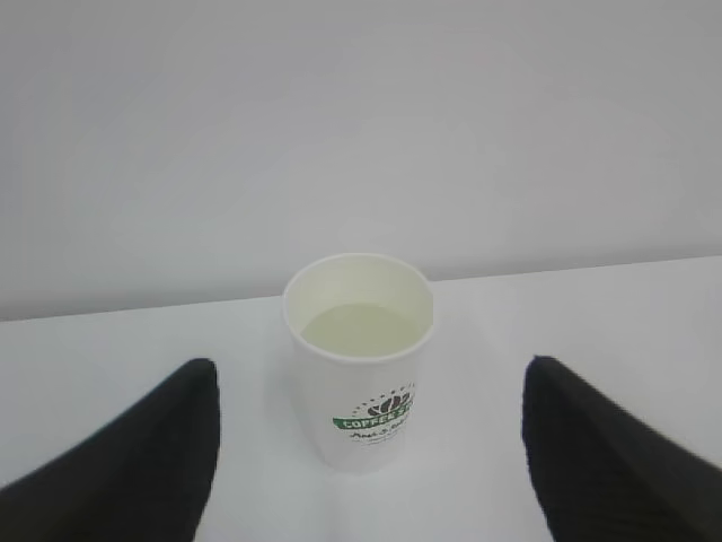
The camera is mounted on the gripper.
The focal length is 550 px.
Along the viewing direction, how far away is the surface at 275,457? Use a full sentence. The camera sees the surface at 275,457 at a depth of 35.3 centimeters.
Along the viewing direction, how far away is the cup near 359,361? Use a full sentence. The camera sees the cup near 359,361 at a depth of 26.7 centimeters.
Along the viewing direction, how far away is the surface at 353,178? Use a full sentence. The camera sees the surface at 353,178 at a depth of 44.7 centimeters.
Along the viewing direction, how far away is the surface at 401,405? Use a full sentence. The camera sees the surface at 401,405 at a depth of 30.8 centimeters.
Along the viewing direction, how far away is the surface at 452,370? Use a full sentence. The camera sees the surface at 452,370 at a depth of 41.4 centimeters.
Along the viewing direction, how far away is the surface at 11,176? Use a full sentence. The camera sees the surface at 11,176 at a depth of 40.2 centimeters.
